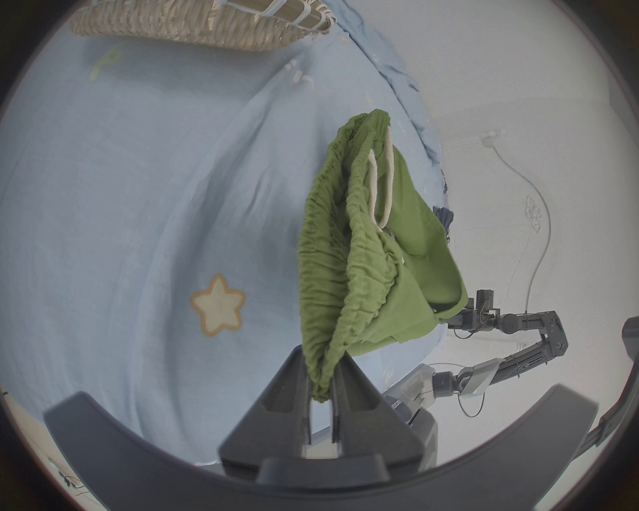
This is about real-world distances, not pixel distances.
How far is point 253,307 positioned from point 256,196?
7.8cm

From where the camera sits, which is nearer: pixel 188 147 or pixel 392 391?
pixel 188 147

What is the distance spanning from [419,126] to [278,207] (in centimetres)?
83.5

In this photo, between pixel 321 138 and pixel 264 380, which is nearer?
pixel 264 380

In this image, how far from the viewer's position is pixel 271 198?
125 mm

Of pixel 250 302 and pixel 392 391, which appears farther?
pixel 392 391

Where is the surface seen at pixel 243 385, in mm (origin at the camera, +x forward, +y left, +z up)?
(96, 53, -90)

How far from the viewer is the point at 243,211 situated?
0.11 meters

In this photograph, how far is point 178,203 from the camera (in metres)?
0.08

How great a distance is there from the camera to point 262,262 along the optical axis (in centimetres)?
11.8

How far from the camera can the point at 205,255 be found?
0.297ft

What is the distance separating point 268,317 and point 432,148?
994 millimetres

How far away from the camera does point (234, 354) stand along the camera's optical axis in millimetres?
97

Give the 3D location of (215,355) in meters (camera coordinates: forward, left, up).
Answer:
(0.088, 0.065, -0.062)

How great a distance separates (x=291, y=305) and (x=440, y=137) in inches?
47.27

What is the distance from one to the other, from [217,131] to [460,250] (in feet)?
3.77

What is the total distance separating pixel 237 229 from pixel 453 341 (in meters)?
1.08

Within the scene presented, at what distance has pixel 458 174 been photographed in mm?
923

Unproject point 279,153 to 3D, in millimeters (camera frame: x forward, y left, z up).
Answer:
(130, 34, 86)

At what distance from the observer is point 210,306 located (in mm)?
90

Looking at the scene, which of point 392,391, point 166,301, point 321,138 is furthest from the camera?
point 392,391

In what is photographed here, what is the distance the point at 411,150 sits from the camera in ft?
1.51

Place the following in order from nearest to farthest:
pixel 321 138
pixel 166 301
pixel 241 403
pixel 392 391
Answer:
pixel 166 301 → pixel 241 403 → pixel 321 138 → pixel 392 391
